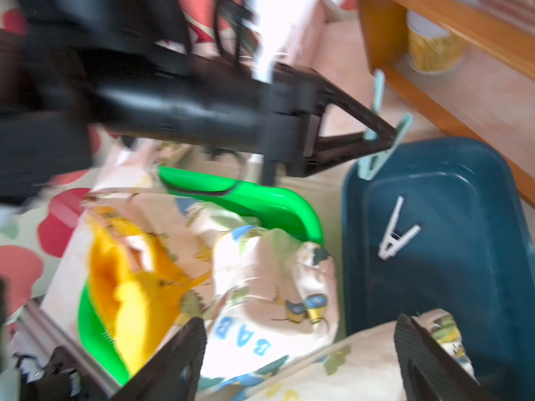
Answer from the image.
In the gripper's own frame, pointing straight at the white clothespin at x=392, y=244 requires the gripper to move down.
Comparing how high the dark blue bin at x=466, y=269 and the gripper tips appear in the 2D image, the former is higher.
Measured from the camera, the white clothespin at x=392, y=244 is 311mm away.
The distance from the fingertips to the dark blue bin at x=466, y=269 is 262mm.
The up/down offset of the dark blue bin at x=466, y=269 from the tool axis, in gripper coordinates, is 105mm down.
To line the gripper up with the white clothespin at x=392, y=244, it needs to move 121mm to the right.
